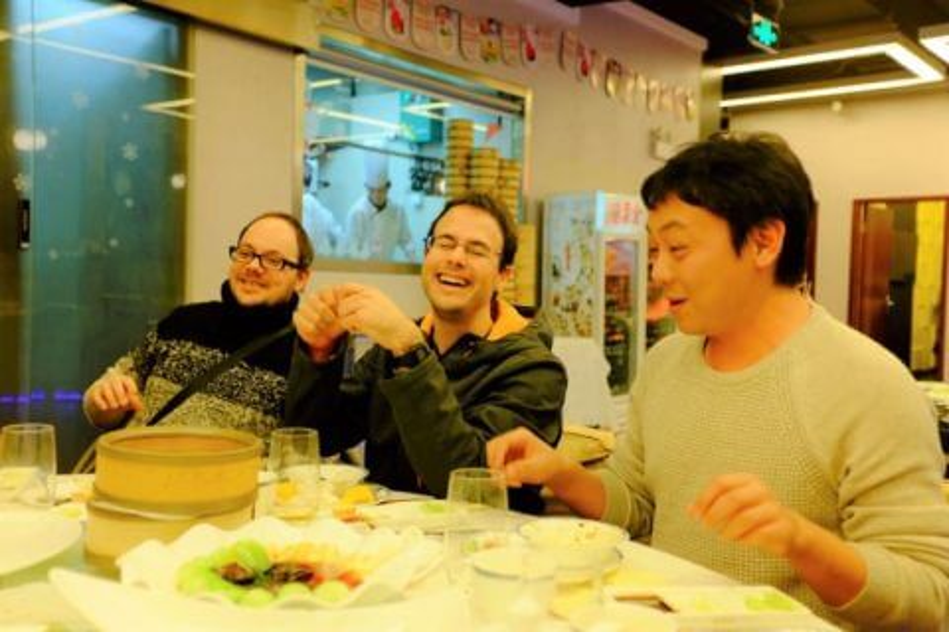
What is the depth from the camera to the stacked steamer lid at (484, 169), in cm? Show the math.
Edges: (486, 147), (484, 193)
True span across the view: about 29.5 cm
Span in pixels = sqrt((486 - 484)^2 + (193 - 147)^2) = 46 px
Focal length: about 890 px
Distance from the camera = focal length * true span / span in pixels = 890 * 29.5 / 46 = 570.8 cm
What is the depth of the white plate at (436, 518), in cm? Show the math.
Edges: (361, 515), (513, 516)
True span across the view: about 27.3 cm
Span in pixels = sqrt((513 - 361)^2 + (516 - 515)^2) = 152 px
Distance from the camera = focal length * true span / span in pixels = 890 * 27.3 / 152 = 159.8 cm
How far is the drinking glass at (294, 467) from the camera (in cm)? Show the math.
Edges: (292, 426), (295, 518)
True span across the view: about 16.6 cm
Span in pixels = sqrt((295 - 292)^2 + (518 - 426)^2) = 92 px
Distance from the camera = focal length * true span / span in pixels = 890 * 16.6 / 92 = 160.6 cm
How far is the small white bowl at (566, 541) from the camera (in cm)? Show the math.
Edges: (519, 532), (627, 539)
True span across the view: about 16.3 cm
Span in pixels = sqrt((627 - 519)^2 + (539 - 532)^2) = 108 px
Distance from the camera = focal length * true span / span in pixels = 890 * 16.3 / 108 = 134.3 cm
